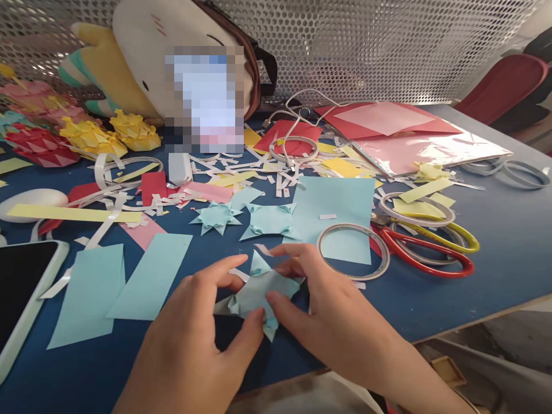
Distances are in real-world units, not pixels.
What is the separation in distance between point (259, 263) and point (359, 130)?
1.316 feet

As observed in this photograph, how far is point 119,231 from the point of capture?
8.72 inches

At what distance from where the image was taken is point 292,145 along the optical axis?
345 millimetres

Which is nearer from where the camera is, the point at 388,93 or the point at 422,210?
the point at 422,210

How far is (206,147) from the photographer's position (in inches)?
11.95

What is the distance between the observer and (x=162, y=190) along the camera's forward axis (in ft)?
0.857

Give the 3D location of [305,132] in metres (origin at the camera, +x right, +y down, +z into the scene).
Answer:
(0.063, -0.205, 0.378)

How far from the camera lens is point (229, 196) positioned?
261 mm

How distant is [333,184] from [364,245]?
4.52 inches

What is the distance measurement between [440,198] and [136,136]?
19.79 inches

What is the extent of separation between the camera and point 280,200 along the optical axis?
0.867ft

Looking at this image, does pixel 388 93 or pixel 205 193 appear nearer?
pixel 205 193

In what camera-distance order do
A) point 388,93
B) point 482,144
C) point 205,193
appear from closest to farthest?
1. point 205,193
2. point 482,144
3. point 388,93

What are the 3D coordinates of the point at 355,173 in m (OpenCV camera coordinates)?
(0.136, -0.076, 0.307)

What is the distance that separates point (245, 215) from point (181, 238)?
85 millimetres

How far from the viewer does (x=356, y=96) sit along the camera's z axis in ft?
1.528

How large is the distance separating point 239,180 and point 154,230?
0.143 m

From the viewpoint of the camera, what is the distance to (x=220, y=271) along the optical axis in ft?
0.398

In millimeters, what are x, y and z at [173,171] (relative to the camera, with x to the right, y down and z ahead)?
(-150, -68, 268)

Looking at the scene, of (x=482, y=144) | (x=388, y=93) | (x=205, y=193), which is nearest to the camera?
(x=205, y=193)

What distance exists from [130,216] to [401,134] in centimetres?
52.5

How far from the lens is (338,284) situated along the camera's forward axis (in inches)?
4.87
